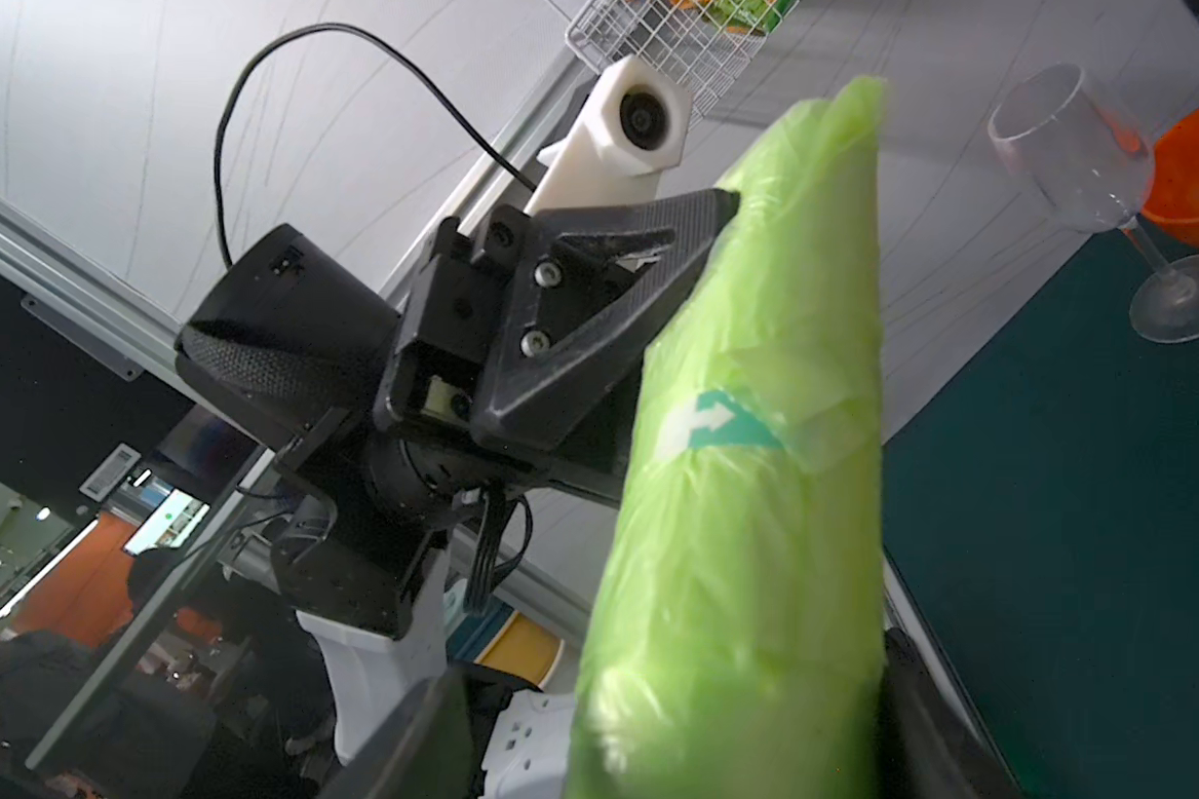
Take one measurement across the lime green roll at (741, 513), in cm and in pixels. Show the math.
Real size: about 3.8 cm
Endpoints: (620, 510), (878, 517)
Size in the image = sqrt((878 - 620)^2 + (517 - 510)^2) = 258 px
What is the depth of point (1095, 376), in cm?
48.0
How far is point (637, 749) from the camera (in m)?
0.083
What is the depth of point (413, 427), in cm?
19.5
